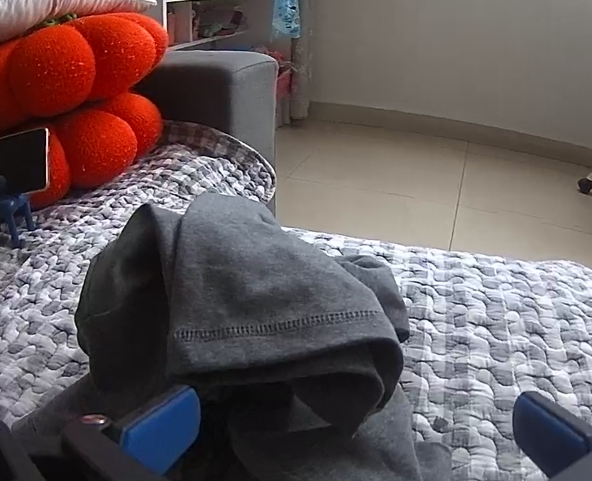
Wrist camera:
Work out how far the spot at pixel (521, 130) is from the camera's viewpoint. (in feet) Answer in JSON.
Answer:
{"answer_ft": 6.4}
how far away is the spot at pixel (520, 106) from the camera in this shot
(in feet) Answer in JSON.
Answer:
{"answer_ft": 6.3}
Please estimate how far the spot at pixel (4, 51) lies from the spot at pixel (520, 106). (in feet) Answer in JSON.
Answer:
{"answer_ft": 6.5}
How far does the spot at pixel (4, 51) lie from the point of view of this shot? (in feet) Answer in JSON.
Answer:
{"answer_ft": 1.8}
